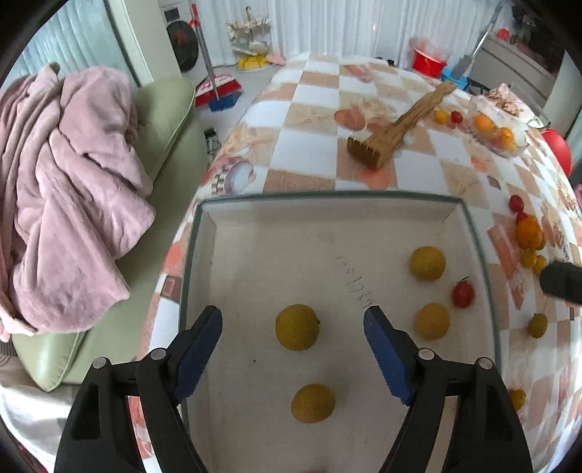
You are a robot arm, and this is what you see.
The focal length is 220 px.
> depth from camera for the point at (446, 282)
about 0.150 m
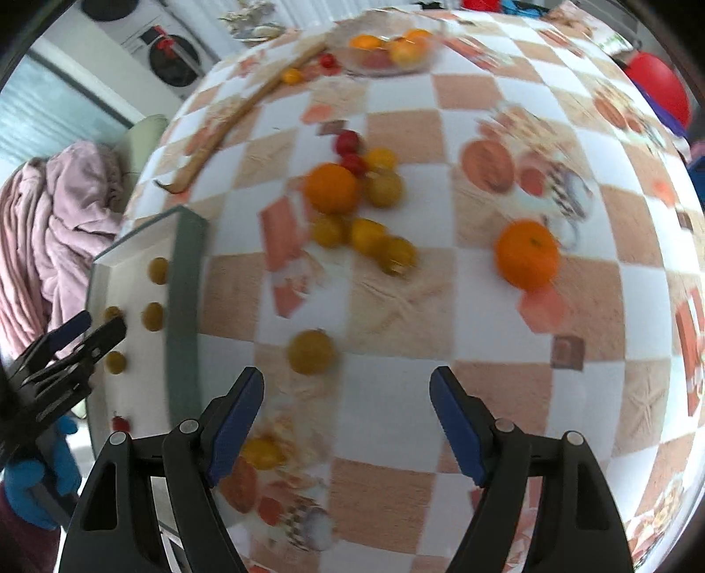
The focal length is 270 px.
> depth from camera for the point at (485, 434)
about 0.065 m
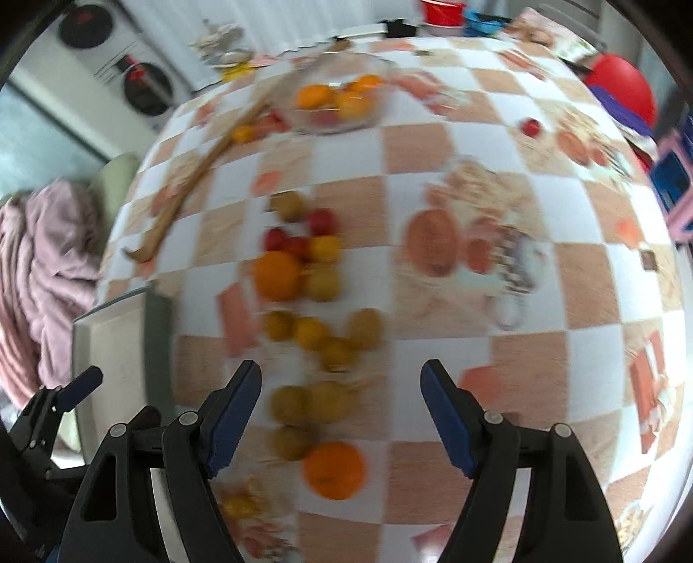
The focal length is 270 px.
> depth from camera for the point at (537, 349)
about 0.138 m
